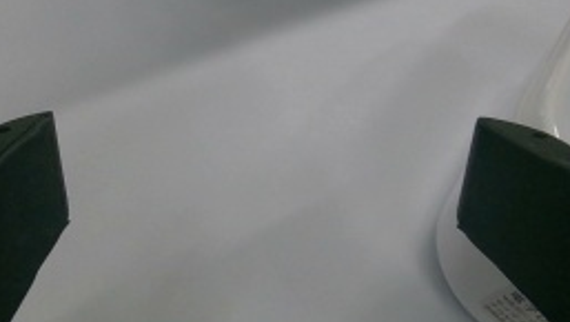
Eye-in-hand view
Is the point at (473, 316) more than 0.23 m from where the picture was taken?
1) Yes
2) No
2
